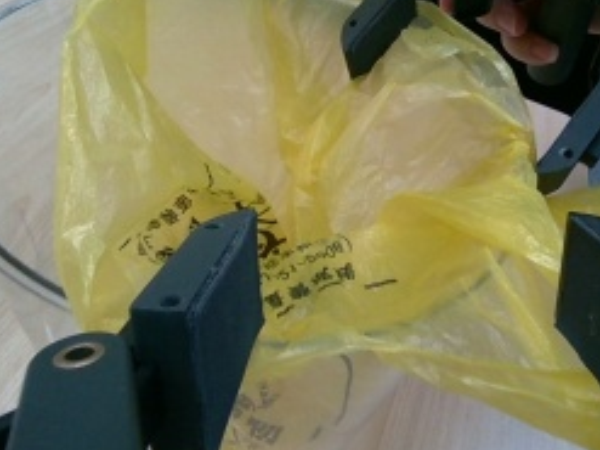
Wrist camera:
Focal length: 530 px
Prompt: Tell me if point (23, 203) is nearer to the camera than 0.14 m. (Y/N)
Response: N

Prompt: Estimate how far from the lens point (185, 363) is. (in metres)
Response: The depth is 0.07 m.

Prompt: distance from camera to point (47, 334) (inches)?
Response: About 10 in from the camera.

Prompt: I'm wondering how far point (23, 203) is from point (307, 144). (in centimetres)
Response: Estimated: 19 cm.

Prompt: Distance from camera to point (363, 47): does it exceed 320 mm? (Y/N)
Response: N

